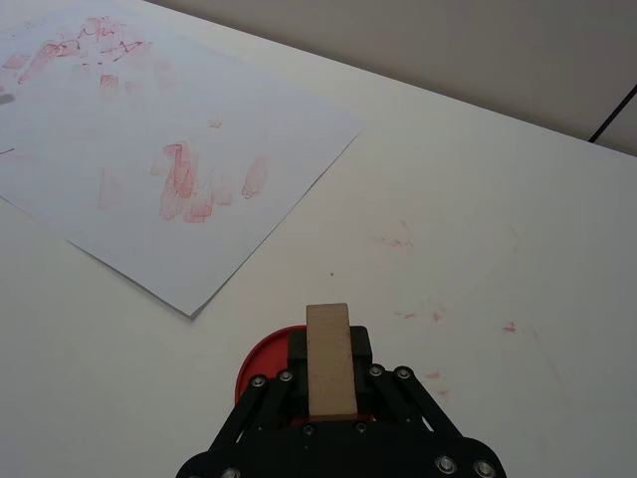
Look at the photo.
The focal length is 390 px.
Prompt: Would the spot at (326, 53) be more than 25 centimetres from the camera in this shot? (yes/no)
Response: yes

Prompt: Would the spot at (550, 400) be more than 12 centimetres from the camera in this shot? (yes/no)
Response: yes

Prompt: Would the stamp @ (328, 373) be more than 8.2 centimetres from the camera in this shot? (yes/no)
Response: yes

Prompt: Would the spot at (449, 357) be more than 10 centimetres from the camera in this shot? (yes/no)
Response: yes

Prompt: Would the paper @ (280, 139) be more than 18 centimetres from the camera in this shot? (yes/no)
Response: yes

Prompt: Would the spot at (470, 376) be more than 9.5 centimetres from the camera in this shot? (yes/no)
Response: yes

